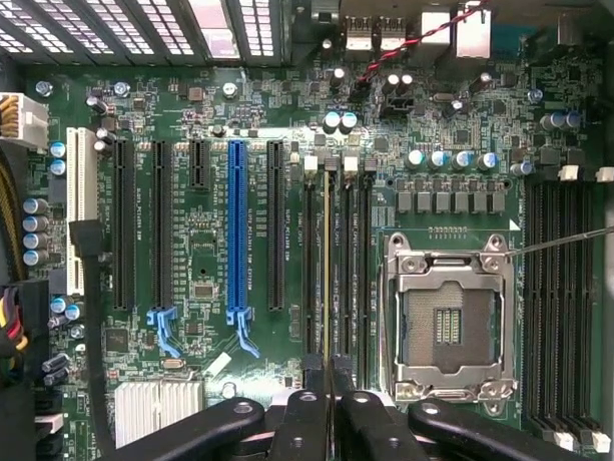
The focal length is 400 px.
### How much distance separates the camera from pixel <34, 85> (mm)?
212 mm

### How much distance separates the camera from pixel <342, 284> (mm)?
216 mm

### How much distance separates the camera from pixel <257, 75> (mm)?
217 mm

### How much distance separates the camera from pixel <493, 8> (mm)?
195 mm

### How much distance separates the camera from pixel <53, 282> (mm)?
209 mm

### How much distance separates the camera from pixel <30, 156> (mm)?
211 mm

